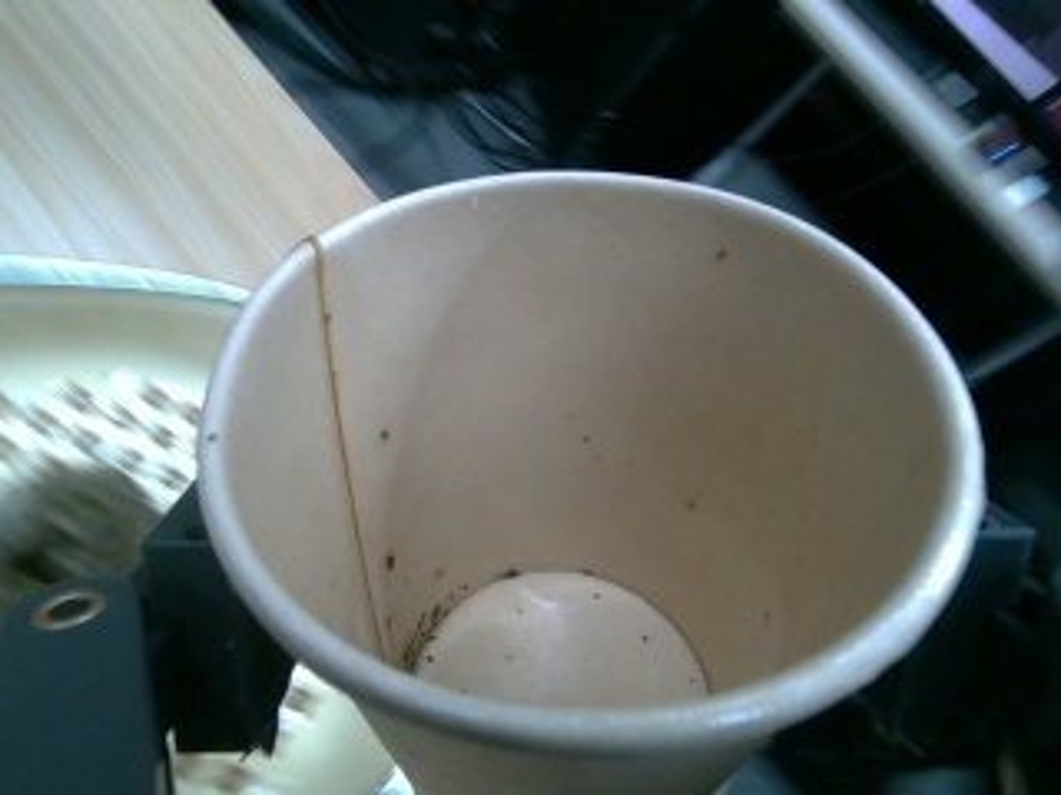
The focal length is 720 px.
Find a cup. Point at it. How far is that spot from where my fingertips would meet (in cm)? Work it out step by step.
Where the fingertips would meet: pixel (546, 439), depth ≈ 11.2 cm
Cup: pixel (591, 455), depth ≈ 12.1 cm
Ahead = object depth − fingertip depth = 12.1 − 11.2 = 0.9 cm
Right of the fingertips ≈ 0.8 cm
Down from the fingertips ≈ 0.3 cm
Straight-line distance = √(ahead² + right² + down²) = √(0.9² + 0.8² + 0.3²) = 1.2 cm
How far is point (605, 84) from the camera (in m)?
1.637
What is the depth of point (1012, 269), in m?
1.675
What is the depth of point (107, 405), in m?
0.189
